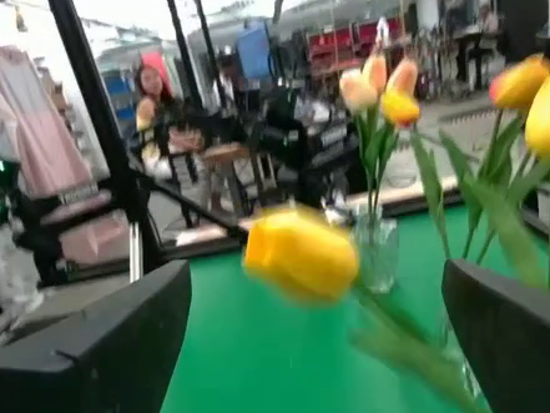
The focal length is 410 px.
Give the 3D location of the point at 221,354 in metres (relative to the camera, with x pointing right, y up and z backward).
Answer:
(-0.075, -0.208, -0.565)

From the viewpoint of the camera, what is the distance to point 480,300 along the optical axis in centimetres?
8.8

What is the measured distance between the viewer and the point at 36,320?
2701 mm

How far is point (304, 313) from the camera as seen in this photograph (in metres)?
0.613

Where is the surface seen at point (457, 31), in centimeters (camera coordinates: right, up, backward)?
(233.4, 223.7, -516.5)

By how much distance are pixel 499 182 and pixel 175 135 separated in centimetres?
229.0

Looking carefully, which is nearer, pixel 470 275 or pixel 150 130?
pixel 470 275

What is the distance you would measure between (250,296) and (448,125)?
4427 millimetres

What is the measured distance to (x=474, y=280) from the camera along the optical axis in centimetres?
9.0

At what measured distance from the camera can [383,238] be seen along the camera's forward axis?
58.2 centimetres

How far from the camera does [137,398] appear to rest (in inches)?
2.99

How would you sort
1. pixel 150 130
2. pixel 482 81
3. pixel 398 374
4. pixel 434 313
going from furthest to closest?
pixel 482 81
pixel 150 130
pixel 434 313
pixel 398 374

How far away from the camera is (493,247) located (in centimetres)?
65.8

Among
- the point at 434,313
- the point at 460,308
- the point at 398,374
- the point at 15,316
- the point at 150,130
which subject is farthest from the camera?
the point at 15,316

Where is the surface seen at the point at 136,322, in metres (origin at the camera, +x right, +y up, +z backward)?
(-0.025, -0.021, -0.074)

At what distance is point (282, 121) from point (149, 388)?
70.7cm

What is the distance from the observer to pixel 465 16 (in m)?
5.102

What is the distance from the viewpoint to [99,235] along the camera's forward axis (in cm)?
378.9

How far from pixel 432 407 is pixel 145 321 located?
0.422 m

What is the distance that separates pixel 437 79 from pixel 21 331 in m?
5.320

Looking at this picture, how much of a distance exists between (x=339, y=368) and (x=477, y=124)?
14.746ft

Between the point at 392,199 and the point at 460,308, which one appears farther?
the point at 392,199
